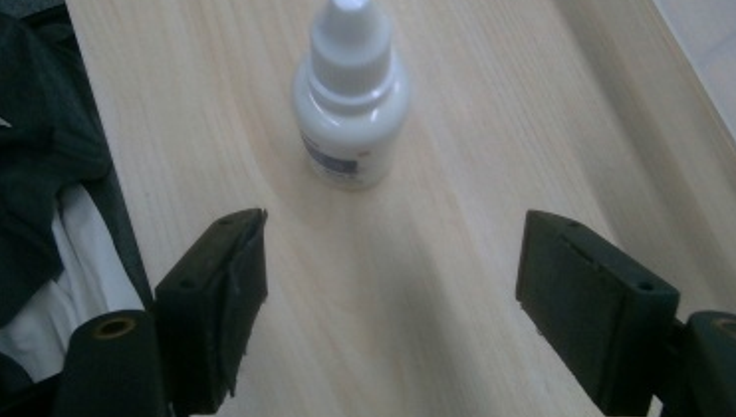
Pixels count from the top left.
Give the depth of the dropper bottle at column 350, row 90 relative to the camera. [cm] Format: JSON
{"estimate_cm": 10.2}

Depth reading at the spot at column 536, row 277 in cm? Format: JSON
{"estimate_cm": 9.5}

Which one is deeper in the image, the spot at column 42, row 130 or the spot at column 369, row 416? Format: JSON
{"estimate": "spot at column 42, row 130"}

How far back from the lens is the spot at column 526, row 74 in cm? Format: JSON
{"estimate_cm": 16.3}

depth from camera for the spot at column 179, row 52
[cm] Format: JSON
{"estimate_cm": 16.0}

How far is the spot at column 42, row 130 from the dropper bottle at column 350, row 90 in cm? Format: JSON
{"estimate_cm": 22.8}

